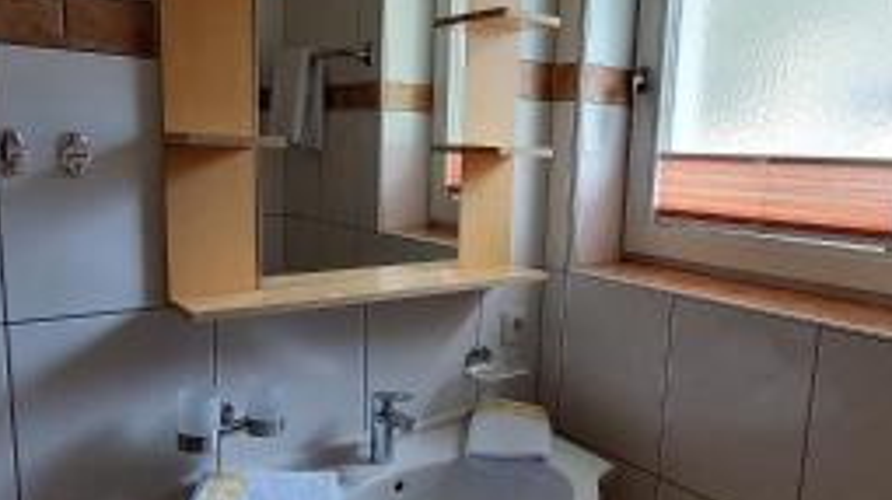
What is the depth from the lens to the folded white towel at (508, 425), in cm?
150.8
